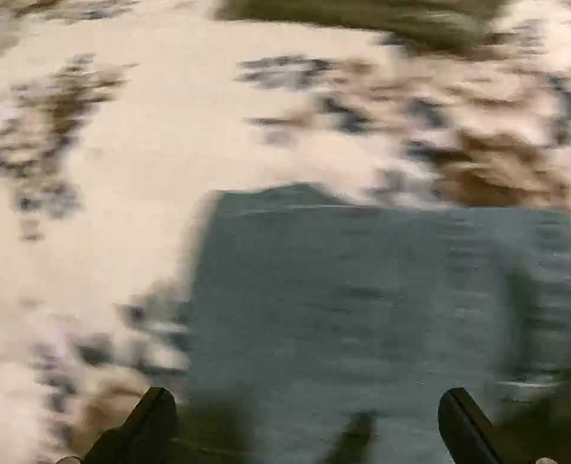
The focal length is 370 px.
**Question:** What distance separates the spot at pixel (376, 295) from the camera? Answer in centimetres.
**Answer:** About 22.2 cm.

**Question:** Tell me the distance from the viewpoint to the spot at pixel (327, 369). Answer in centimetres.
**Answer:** I'd estimate 20.7 cm.

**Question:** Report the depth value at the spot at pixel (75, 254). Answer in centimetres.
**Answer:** About 26.3 cm.

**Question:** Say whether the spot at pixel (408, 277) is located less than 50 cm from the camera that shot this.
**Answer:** Yes

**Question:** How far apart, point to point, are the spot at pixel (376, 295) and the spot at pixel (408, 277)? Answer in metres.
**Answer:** ~0.024 m

